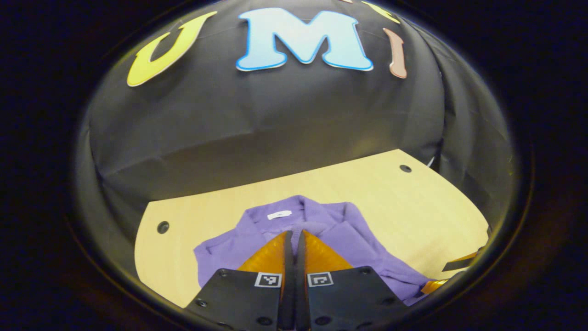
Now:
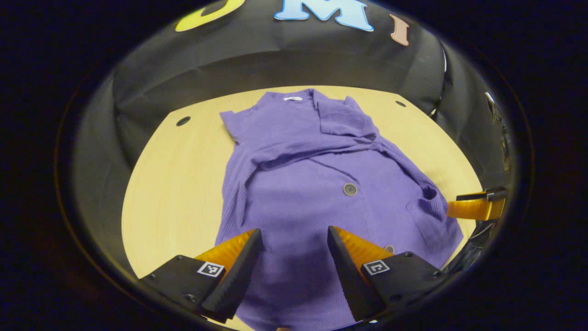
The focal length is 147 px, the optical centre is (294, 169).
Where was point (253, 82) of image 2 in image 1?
[230, 177]
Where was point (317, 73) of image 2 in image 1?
[306, 155]
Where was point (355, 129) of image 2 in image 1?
hidden
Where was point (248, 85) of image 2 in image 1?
[225, 180]
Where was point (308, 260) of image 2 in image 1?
out of view
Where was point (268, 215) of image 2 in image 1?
out of view
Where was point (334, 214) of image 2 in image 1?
out of view
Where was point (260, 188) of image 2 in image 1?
out of view
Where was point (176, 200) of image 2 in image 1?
out of view
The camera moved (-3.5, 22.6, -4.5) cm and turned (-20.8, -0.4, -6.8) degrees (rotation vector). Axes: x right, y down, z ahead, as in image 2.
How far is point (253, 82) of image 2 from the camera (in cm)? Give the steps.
In image 1: (230, 177)
Lens distortion: too large to triangulate
Depth ≈ 45.5 cm
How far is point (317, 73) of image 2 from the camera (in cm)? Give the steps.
In image 1: (306, 155)
Lens distortion: too large to triangulate
Depth ≈ 46.9 cm
